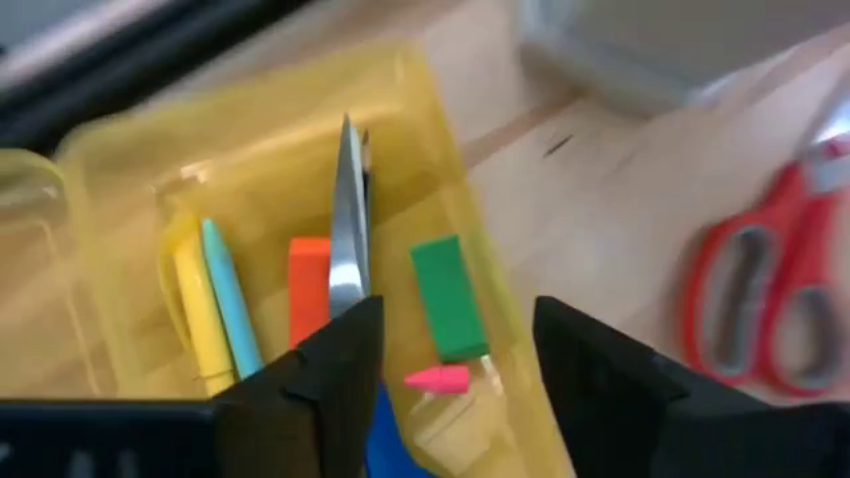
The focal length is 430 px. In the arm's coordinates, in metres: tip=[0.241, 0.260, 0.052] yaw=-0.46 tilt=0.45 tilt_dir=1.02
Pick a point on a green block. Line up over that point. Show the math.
Green block: pixel (445, 295)
Spot straight below the gripper: (448, 307)
Offset right in the picture ≈ -0.001 m
Offset up in the picture ≈ 0.005 m
Picture right, in the arm's axes = (cos(yaw), sin(yaw)) = (cos(-0.46), sin(-0.46)) = (0.896, -0.444)
Picture up, in the arm's axes = (-sin(yaw), cos(yaw)) = (0.444, 0.896)
Move = offset right · picture right + offset up · picture up = -0.001 · (0.896, -0.444) + 0.005 · (0.444, 0.896) = (0.001, 0.005) m
Goal = tip + move = (0.241, 0.260) + (0.001, 0.005) = (0.242, 0.265) m
Length of the move = √(0.001² + 0.005²) = 0.005 m
Lined up before the move (within 0.02 m)? 0.005 < 0.02, so yes
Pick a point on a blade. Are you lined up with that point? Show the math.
Blade: pixel (351, 271)
Spot straight below the gripper: (448, 307)
Offset right in the picture ≈ -0.036 m
Offset up in the picture ≈ 0.014 m
Picture right, in the arm's axes = (cos(yaw), sin(yaw)) = (cos(-0.46), sin(-0.46)) = (0.896, -0.444)
Picture up, in the arm's axes = (-sin(yaw), cos(yaw)) = (0.444, 0.896)
Move = offset right · picture right + offset up · picture up = -0.036 · (0.896, -0.444) + 0.014 · (0.444, 0.896) = (-0.026, 0.029) m
Goal = tip + move = (0.241, 0.260) + (-0.026, 0.029) = (0.215, 0.289) m
Length of the move = √((-0.026)² + 0.029²) = 0.039 m
Lined up (within 0.02 m)? 0.039 ≥ 0.02, so no
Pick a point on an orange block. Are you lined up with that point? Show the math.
Orange block: pixel (308, 287)
Spot straight below the gripper: (448, 307)
Offset right in the picture ≈ -0.052 m
Offset up in the picture ≈ 0.009 m
Picture right, in the arm's axes = (cos(yaw), sin(yaw)) = (cos(-0.46), sin(-0.46)) = (0.896, -0.444)
Picture up, in the arm's axes = (-sin(yaw), cos(yaw)) = (0.444, 0.896)
Move = offset right · picture right + offset up · picture up = -0.052 · (0.896, -0.444) + 0.009 · (0.444, 0.896) = (-0.043, 0.031) m
Goal = tip + move = (0.241, 0.260) + (-0.043, 0.031) = (0.198, 0.291) m
Length of the move = √((-0.043)² + 0.031²) = 0.053 m
Lined up (within 0.02 m)? 0.053 ≥ 0.02, so no
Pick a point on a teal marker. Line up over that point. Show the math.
Teal marker: pixel (231, 299)
Spot straight below the gripper: (448, 307)
Offset right in the picture ≈ -0.081 m
Offset up in the picture ≈ 0.003 m
Picture right, in the arm's axes = (cos(yaw), sin(yaw)) = (cos(-0.46), sin(-0.46)) = (0.896, -0.444)
Picture up, in the arm's axes = (-sin(yaw), cos(yaw)) = (0.444, 0.896)
Move = offset right · picture right + offset up · picture up = -0.081 · (0.896, -0.444) + 0.003 · (0.444, 0.896) = (-0.071, 0.039) m
Goal = tip + move = (0.241, 0.260) + (-0.071, 0.039) = (0.170, 0.299) m
Length of the move = √((-0.071)² + 0.039²) = 0.081 m
Lined up before the move (within 0.02 m)? 0.081 ≥ 0.02, so no
